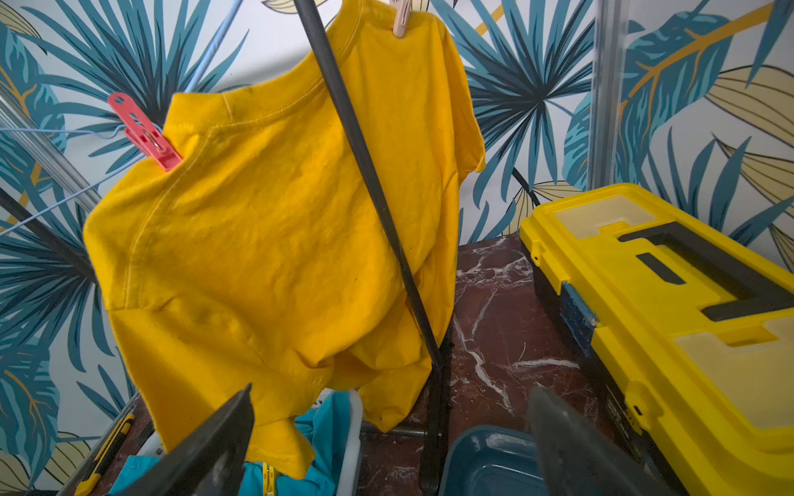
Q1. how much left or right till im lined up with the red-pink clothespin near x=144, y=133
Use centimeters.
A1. left by 16.2 centimeters

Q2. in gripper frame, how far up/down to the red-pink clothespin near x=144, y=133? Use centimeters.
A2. up by 6.7 centimeters

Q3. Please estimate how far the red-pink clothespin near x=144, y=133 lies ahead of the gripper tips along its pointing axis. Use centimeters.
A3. 12.8 centimeters

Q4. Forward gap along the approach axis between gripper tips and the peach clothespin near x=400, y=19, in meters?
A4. 0.307 meters

